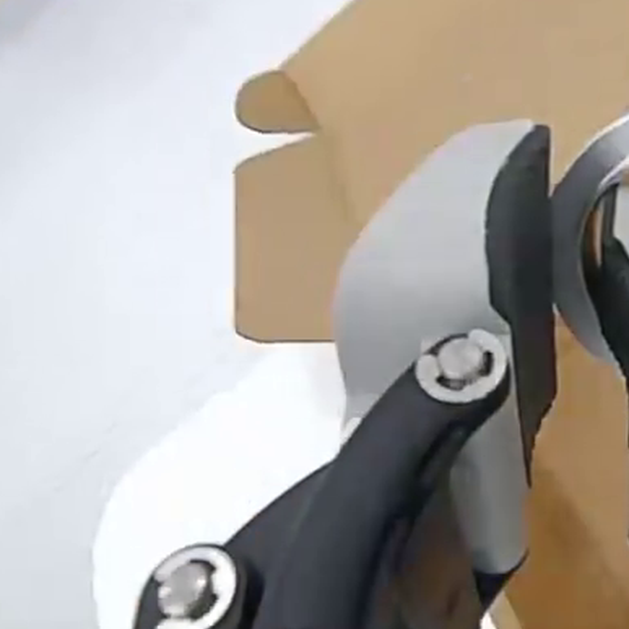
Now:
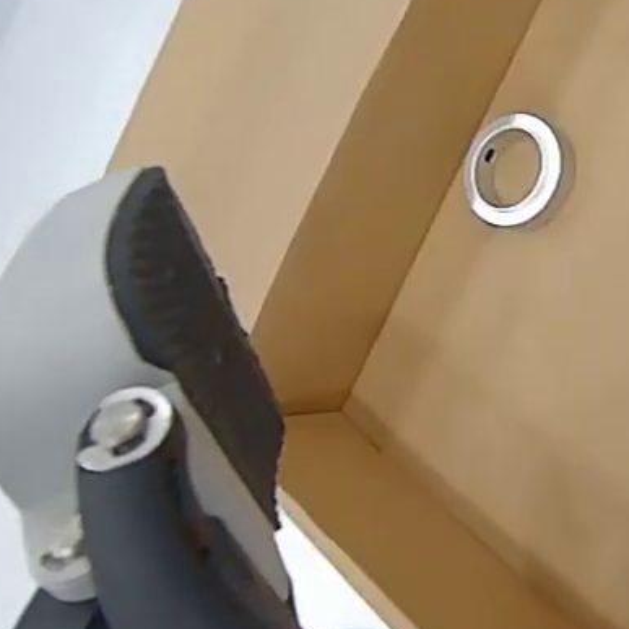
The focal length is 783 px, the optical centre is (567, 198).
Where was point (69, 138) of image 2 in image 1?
out of view
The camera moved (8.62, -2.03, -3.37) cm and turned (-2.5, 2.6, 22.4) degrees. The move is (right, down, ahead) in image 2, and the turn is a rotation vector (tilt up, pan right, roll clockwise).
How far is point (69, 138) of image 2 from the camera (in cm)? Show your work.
In image 1: out of view, so can't triangulate
Depth by eye ~ 175.9 cm
